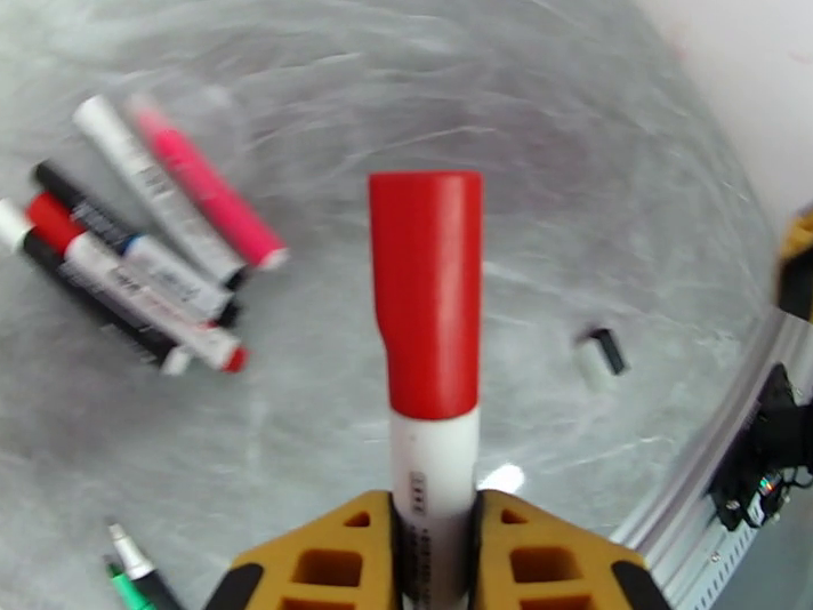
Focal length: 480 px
the long red cap located at (424, 213) longest dimension - 37 millimetres.
the long red cap located at (424, 213) measured width - 16 millimetres.
true distance the pink pen located at (265, 251) to the long red cap located at (424, 213) - 176 millimetres.
farthest of the pink pen and the long red cap located at (424, 213) - The pink pen.
